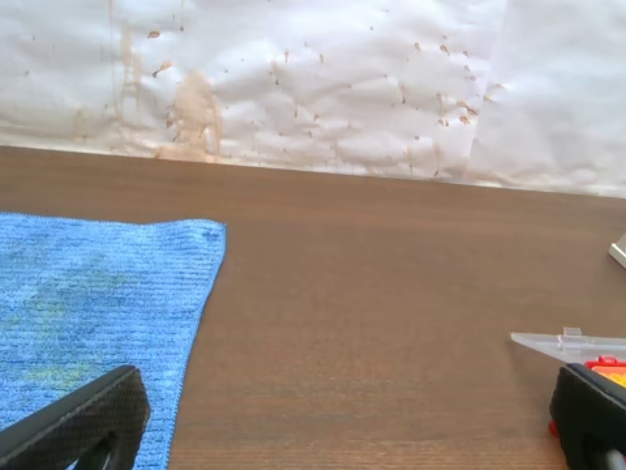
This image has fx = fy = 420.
Query: I'd like to know which is nearer the camera: pixel (94, 440) or pixel (204, 304). Use a full sentence.
Result: The nearer to the camera, of pixel (94, 440) and pixel (204, 304), is pixel (94, 440).
Query: Need the camera-distance difference: pixel (436, 20) minus pixel (429, 282). Use a full sentence.
Result: From the camera, pixel (436, 20) is more distant than pixel (429, 282) by 117mm.
Query: Find the depth of pixel (425, 297). Use a full sentence.
Result: From the look of it, pixel (425, 297) is 390mm from the camera.
Query: Pixel (112, 423) vs pixel (537, 34): is the first one nearer the camera?
Result: Yes
Query: Kindly provide the distance between pixel (436, 20) and pixel (425, 297). Tell me briefly.
Result: distance from pixel (436, 20) to pixel (425, 297) is roughly 361mm
Query: I'd like to know the distance between pixel (94, 440) and pixel (429, 282). Use a full sentence.
Result: A straight line from pixel (94, 440) to pixel (429, 282) would be 360mm long.
